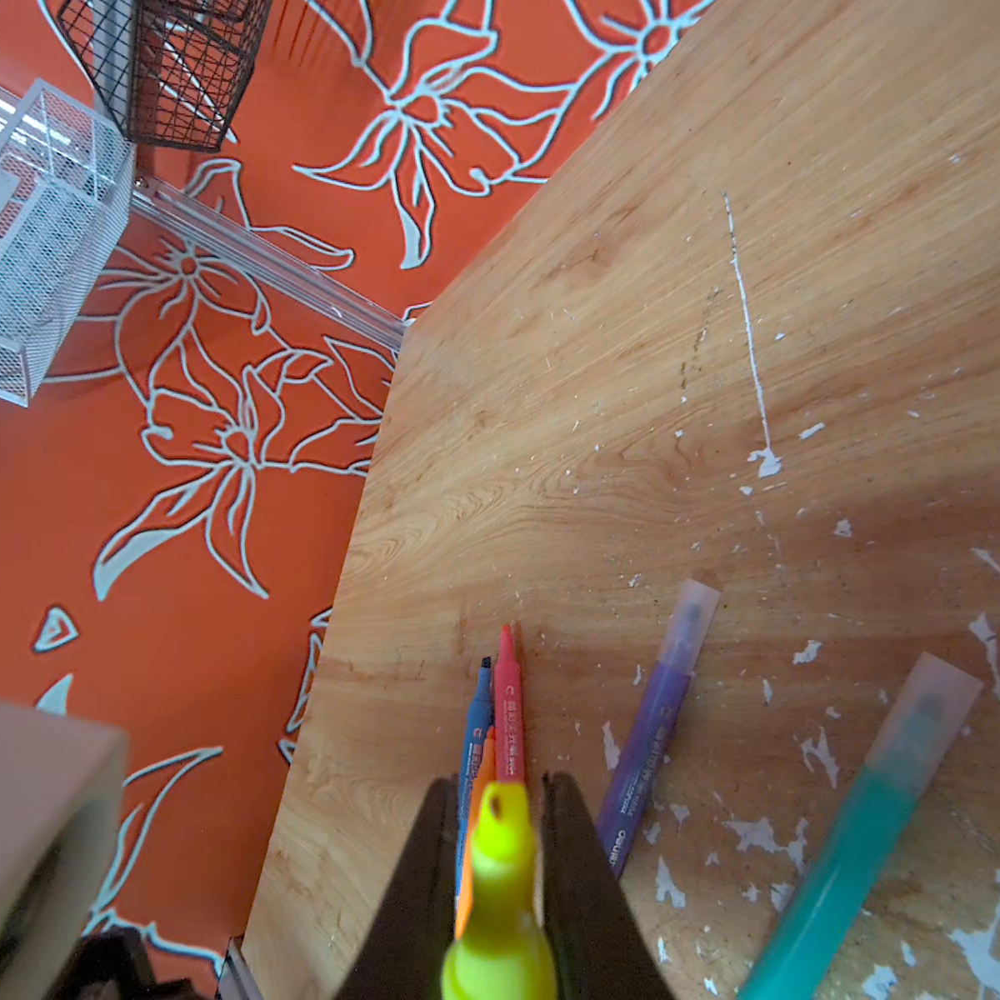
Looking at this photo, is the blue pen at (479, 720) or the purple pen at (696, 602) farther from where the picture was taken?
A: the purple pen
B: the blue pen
B
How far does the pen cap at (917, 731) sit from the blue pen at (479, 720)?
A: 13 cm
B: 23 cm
B
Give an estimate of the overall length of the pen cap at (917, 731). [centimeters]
4 cm
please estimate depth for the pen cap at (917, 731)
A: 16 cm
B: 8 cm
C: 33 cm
A
